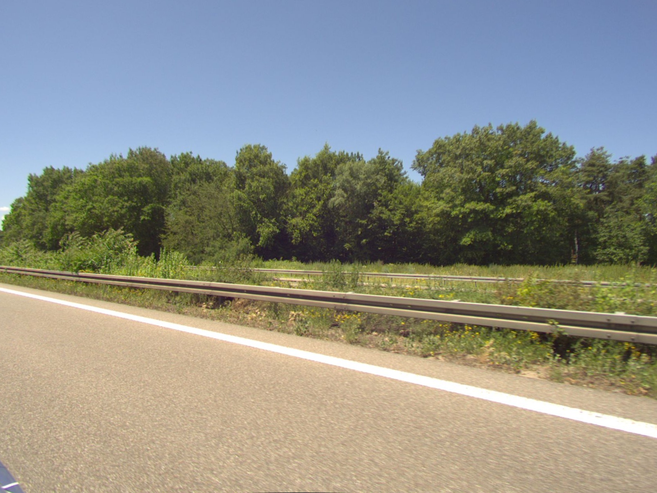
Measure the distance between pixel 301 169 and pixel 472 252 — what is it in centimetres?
2568

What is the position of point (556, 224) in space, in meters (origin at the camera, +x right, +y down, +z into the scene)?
(26.35, -2.43, 49.50)

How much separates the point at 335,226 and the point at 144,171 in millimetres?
31198

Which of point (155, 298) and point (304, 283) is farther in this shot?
point (155, 298)

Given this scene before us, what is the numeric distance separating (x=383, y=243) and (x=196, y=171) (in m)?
29.8

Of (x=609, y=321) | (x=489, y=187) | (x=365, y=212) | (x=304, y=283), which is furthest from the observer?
(x=365, y=212)

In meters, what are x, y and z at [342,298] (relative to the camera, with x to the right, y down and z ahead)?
(0.24, 0.89, 7.32)

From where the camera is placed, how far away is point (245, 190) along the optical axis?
169 feet

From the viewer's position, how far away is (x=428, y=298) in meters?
6.57

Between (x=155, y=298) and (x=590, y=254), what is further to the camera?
(x=590, y=254)

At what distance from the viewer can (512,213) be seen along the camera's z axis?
51714 mm

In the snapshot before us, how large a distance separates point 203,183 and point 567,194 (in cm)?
4599

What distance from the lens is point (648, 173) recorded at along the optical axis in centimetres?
5653

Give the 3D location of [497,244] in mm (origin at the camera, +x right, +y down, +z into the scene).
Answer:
(21207, -219, 53299)

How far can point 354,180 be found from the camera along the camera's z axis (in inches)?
2226

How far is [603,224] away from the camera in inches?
2297

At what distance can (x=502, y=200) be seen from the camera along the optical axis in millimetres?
52047

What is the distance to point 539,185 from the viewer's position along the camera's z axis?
48.0 metres

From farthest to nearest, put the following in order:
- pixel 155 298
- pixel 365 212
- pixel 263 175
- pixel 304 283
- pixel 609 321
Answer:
1. pixel 365 212
2. pixel 263 175
3. pixel 155 298
4. pixel 304 283
5. pixel 609 321

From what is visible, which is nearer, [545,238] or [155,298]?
[155,298]

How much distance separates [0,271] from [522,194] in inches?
2105

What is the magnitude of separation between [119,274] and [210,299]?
14.2 ft

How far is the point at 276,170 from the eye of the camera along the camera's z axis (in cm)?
5592
